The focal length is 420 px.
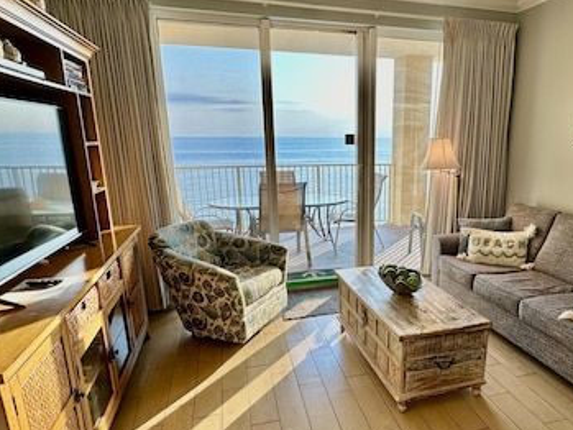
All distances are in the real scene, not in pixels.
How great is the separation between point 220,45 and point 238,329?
2.38m

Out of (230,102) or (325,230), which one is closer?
(230,102)

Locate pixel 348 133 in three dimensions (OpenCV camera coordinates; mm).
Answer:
(616, -741, 3992)

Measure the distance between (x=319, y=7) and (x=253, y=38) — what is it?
599mm

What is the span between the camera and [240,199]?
4114 millimetres

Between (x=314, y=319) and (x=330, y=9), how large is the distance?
2565 millimetres

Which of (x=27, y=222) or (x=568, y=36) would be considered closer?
(x=27, y=222)

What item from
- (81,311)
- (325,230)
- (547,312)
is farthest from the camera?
(325,230)

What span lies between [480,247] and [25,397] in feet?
9.82

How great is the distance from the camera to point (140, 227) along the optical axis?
11.5 feet

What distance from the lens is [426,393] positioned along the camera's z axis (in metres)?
2.10

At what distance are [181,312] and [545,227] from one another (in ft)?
9.42

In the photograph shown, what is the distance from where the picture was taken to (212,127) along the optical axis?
390 centimetres

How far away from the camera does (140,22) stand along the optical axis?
3474 mm

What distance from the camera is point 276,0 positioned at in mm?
3624

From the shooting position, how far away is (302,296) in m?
3.96

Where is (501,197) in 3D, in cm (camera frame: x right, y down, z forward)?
(222, -18, 408)

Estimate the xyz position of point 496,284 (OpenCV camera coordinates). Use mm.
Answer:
(1486, 489, 2746)

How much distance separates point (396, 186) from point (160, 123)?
2325mm

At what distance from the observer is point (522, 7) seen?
12.5 ft

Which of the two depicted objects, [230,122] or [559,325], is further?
[230,122]

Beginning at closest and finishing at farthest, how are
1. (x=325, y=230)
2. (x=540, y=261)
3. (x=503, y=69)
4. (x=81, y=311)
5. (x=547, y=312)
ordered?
(x=81, y=311) < (x=547, y=312) < (x=540, y=261) < (x=503, y=69) < (x=325, y=230)

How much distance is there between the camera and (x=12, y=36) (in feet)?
8.09
